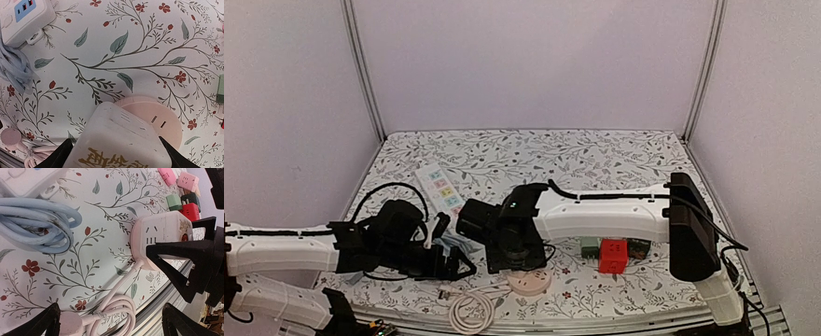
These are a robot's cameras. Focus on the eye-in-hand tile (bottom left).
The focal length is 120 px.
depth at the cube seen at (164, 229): 5.2 in
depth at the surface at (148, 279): 8.5 in
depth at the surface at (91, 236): 6.0 in
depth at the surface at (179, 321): 2.5 in
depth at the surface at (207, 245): 2.9 in
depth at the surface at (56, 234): 4.2 in
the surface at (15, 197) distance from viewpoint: 3.0 in
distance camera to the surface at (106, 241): 6.5 in
